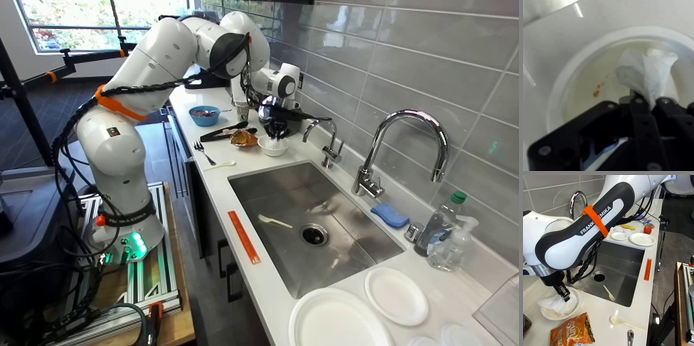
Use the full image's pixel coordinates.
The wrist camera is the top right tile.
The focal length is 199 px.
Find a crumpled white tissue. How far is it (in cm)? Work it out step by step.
Location: (645, 70)
Opposite edges: (618, 64), (667, 83)
Size in the image = sqrt((667 - 618)^2 + (83 - 64)^2) = 53 px
Physical size: about 3.8 cm
Depth = focal length * physical size / size in the image = 199 * 3.8 / 53 = 14.3 cm
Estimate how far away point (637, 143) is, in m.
0.081
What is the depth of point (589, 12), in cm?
19.9
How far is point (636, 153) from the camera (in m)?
0.075
